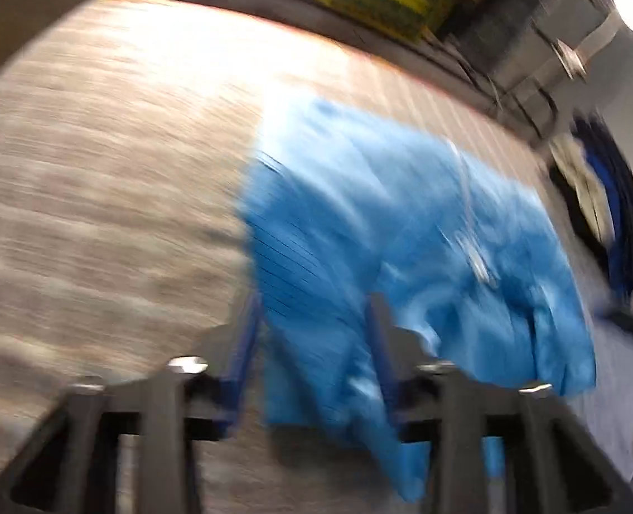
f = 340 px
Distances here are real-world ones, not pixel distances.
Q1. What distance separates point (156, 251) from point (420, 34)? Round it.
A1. Close to 100 cm.

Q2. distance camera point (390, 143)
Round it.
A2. Point (390, 143) sits about 25 cm away.

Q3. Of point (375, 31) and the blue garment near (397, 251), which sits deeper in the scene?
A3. point (375, 31)

